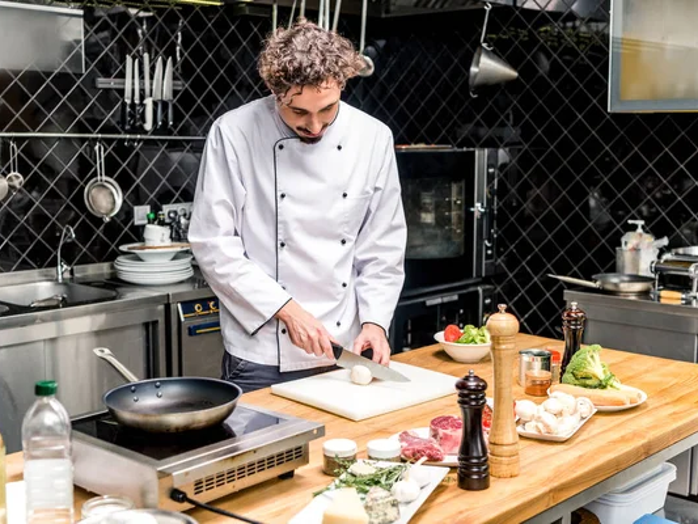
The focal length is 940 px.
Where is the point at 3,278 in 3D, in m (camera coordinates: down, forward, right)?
(0.07, 3.87, -1.43)

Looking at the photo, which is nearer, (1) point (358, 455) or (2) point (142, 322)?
(1) point (358, 455)

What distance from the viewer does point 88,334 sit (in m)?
3.49

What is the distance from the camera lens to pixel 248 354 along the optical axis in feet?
8.69

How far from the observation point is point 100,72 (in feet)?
13.4

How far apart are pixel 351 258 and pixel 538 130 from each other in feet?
7.96

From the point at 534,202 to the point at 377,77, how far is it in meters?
1.16

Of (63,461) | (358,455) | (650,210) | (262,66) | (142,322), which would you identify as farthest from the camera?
(650,210)

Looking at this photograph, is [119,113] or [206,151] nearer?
[206,151]

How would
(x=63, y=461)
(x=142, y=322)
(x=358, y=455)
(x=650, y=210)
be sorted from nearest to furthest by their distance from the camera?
1. (x=63, y=461)
2. (x=358, y=455)
3. (x=142, y=322)
4. (x=650, y=210)

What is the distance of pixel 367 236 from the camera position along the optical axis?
279 cm

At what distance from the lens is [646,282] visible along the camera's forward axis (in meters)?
4.13

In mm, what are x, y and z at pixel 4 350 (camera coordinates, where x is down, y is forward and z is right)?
(306, 3240, -1191)

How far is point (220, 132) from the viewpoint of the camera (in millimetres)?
2623

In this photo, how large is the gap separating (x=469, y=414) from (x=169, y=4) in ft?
10.2

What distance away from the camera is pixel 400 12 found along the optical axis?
4.88 metres

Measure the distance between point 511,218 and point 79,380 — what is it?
2.57m

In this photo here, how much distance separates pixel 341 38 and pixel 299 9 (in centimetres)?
212

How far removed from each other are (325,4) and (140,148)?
1112 mm

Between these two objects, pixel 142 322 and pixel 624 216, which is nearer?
pixel 142 322

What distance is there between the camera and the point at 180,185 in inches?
174

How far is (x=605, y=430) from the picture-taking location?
2.04 meters

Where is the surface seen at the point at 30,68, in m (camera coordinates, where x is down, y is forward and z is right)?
(-0.80, 3.89, -1.32)
